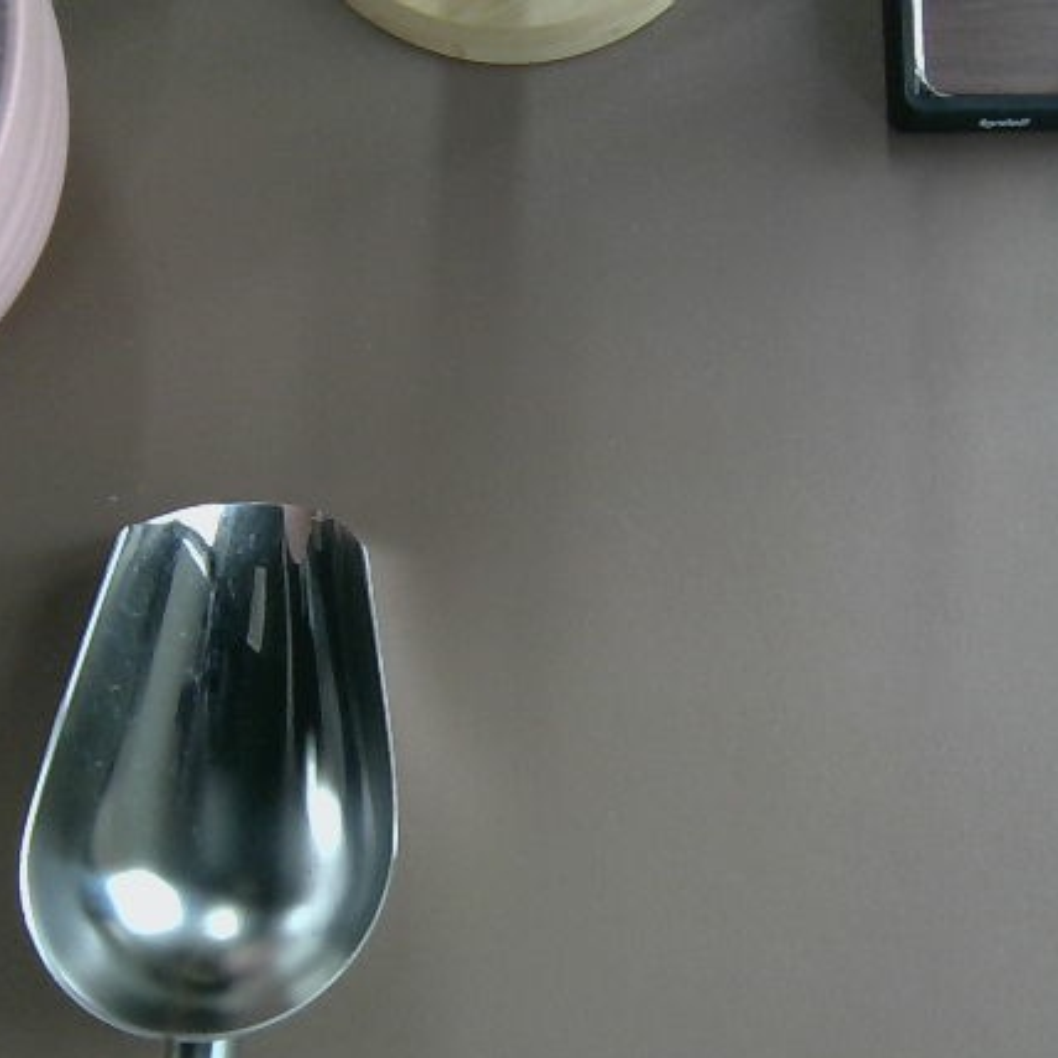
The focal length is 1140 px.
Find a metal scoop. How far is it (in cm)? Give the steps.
Location: (211, 821)
Edge pixels: (35, 793), (385, 889)
Size in the image = √((385 - 35)² + (889 - 793)²) = 363 px
True size ≈ 9.7 cm
Distance = focal length × true size / size in the image = 1140 × 9.7 / 363 = 30.5 cm
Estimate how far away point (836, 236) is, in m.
0.359
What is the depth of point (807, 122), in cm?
35.9
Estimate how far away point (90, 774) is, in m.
0.311
